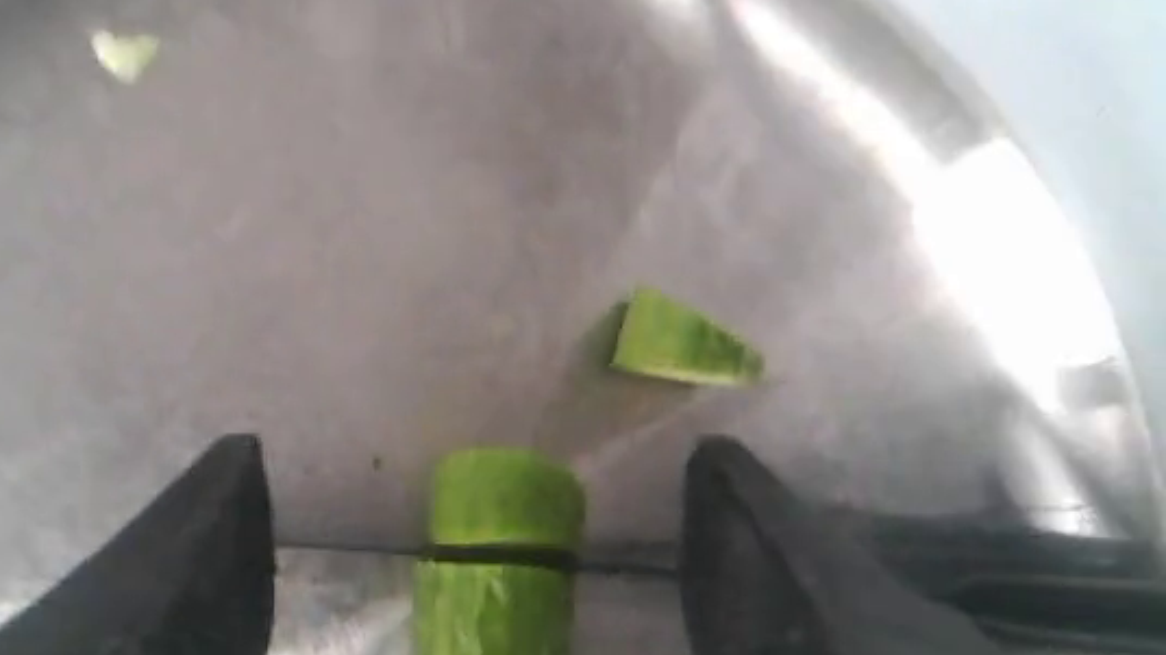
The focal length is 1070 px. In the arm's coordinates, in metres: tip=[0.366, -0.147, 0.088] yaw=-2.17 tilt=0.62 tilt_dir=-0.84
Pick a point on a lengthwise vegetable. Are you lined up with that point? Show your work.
Lengthwise vegetable: at (492, 647)
Going straight down, the gripper lands at: (408, 505)
Gap right in the picture ≈ 0.010 m
Gap up in the picture ≈ -0.020 m
Picture right, in the arm's axes = (cos(yaw), sin(yaw)) = (cos(-2.17), sin(-2.17)) = (-0.564, -0.826)
Picture up, in the arm's axes = (-sin(yaw), cos(yaw)) = (0.826, -0.564)
Move = gap right × picture right + gap up × picture up = 0.010 × (-0.564, -0.826) + (-0.020) × (0.826, -0.564) = (-0.022, 0.003) m
Target = tip + move = (0.366, -0.147) + (-0.022, 0.003) = (0.344, -0.144) m
Distance to move = √((-0.022)² + 0.003²) = 0.022 m
Lined up (within 0.02 m)? 0.022 ≥ 0.02, so no
